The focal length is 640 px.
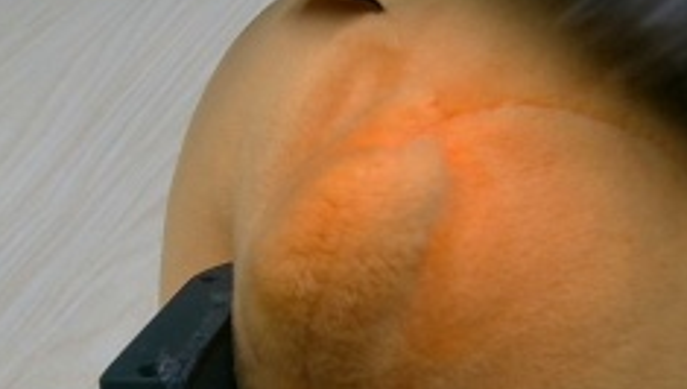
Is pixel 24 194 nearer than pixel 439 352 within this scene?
No

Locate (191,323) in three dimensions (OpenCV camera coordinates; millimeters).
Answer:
(-18, 16, 79)

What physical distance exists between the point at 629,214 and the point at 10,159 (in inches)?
11.69

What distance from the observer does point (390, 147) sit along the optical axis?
0.076m

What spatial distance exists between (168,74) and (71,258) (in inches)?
4.87

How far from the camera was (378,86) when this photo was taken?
0.088 metres

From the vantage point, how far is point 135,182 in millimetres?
271

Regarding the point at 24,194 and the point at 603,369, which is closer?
the point at 603,369

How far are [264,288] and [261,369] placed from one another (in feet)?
0.035

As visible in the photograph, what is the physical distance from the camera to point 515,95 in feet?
0.230

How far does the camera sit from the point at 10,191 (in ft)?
0.935

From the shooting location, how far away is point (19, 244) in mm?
257

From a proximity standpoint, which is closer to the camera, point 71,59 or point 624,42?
point 624,42

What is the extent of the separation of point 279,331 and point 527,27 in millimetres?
45

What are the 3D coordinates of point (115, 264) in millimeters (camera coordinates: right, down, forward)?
(-80, 26, 236)

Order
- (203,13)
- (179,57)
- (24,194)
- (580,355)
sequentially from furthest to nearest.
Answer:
(203,13) > (179,57) > (24,194) > (580,355)

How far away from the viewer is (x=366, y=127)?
0.075 m

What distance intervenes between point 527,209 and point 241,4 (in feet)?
1.128

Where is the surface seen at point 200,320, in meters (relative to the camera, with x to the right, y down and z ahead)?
(-0.017, 0.016, 0.079)

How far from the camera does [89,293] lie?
0.746 feet

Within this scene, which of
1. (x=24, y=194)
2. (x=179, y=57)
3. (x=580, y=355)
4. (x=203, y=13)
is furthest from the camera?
(x=203, y=13)

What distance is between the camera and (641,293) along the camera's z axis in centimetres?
6.5

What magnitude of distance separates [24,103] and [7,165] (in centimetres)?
5.2
